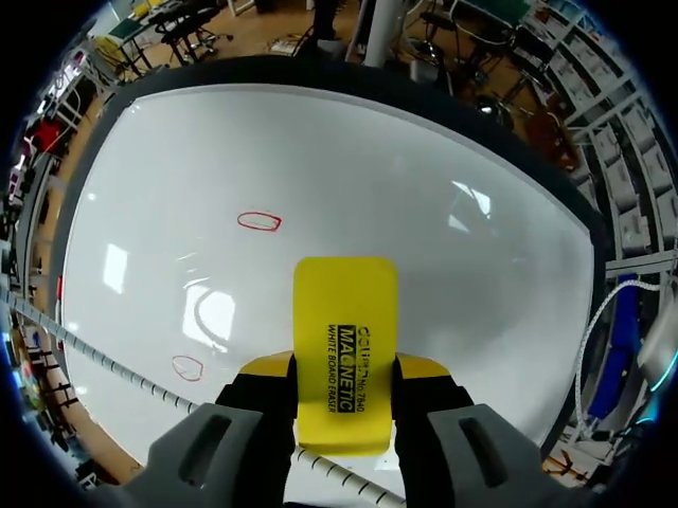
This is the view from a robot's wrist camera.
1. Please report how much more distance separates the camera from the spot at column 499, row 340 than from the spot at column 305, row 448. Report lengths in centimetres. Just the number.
9
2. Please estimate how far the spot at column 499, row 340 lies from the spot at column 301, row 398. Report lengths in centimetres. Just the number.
20
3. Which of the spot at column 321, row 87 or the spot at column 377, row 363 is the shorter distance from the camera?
spot at column 377, row 363
